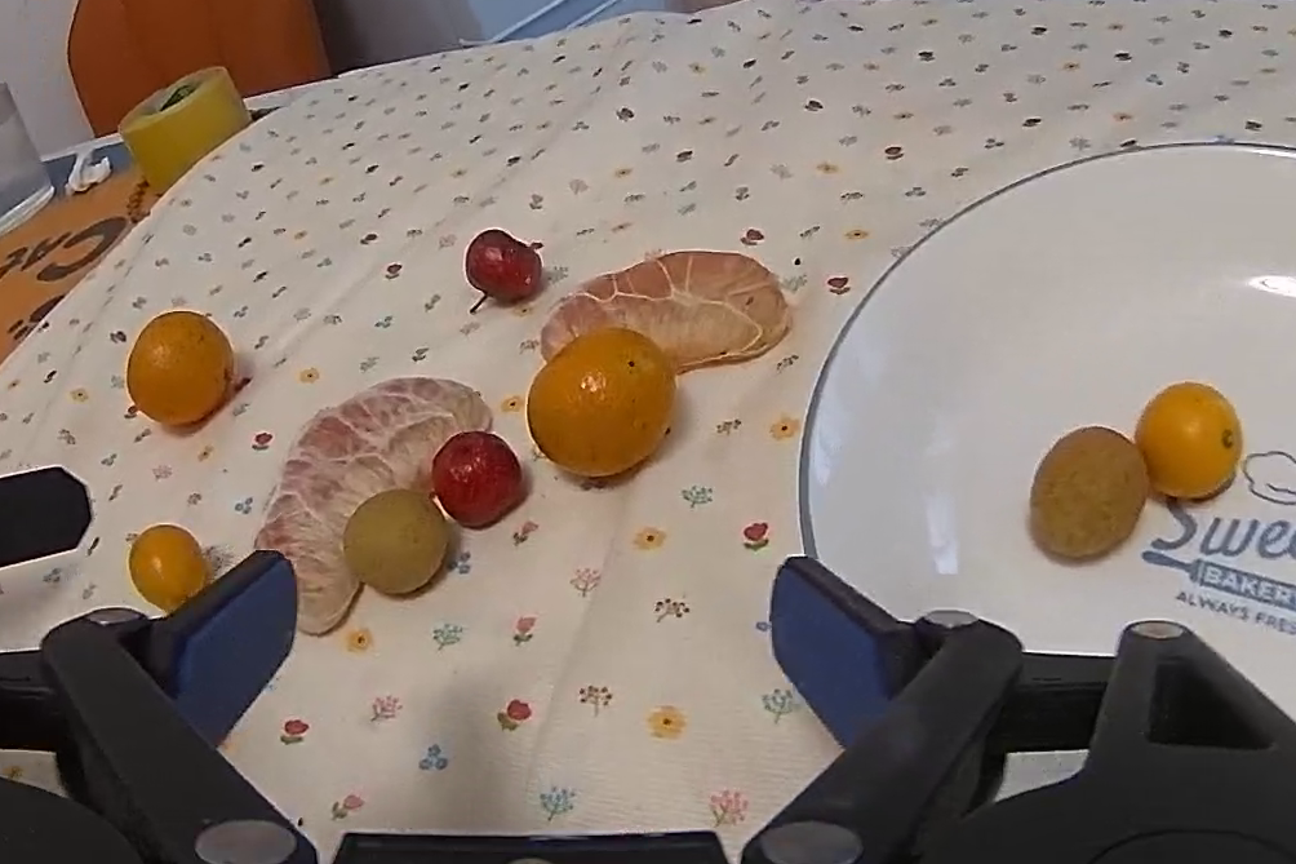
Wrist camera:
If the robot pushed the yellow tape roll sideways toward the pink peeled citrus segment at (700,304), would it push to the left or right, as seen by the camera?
right
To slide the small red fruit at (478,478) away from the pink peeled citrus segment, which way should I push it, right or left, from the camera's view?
left
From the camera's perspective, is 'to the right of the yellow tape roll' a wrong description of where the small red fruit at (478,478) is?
no
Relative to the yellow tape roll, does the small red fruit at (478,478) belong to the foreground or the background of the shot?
the foreground
